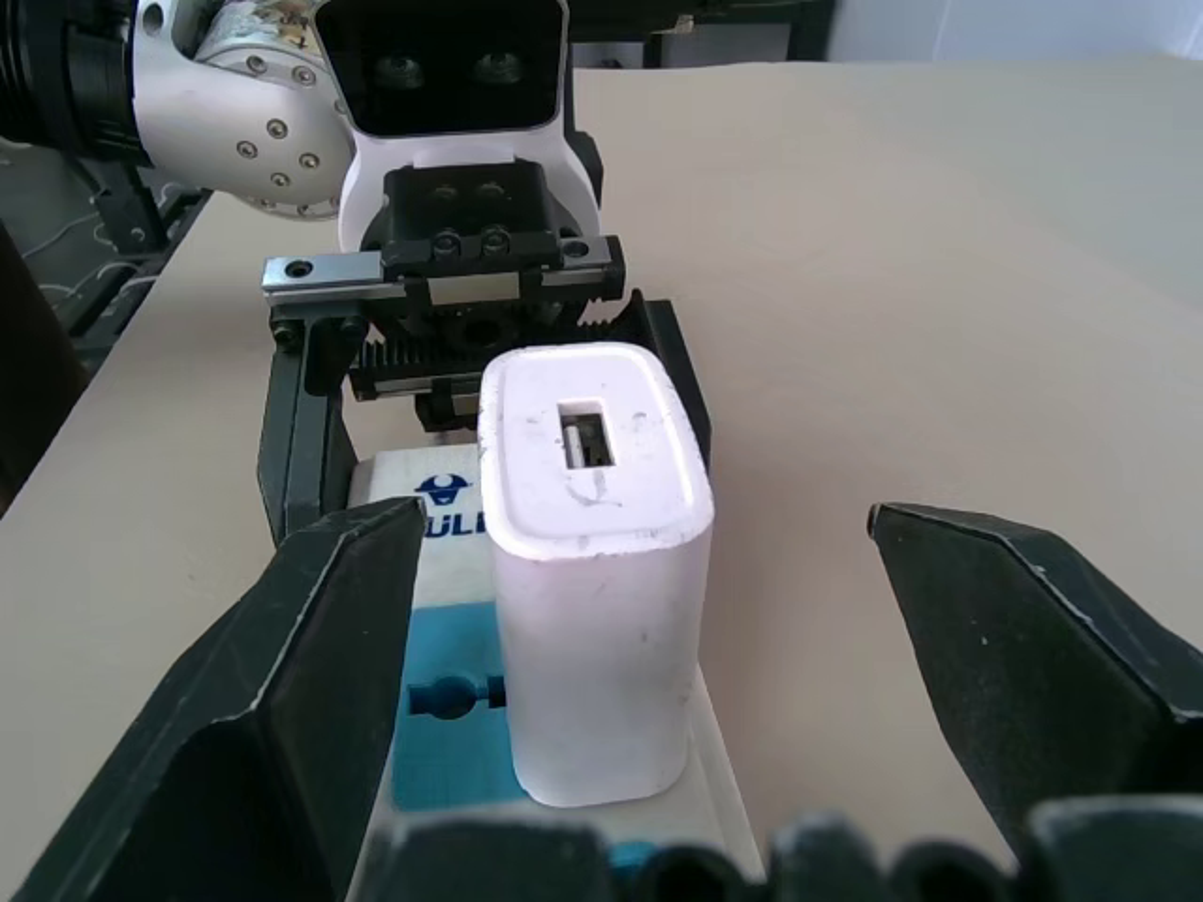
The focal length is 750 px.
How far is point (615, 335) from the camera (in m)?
0.174
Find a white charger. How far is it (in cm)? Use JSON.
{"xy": [594, 487], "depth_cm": 9.0}
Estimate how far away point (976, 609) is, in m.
0.078
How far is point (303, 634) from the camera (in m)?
0.063
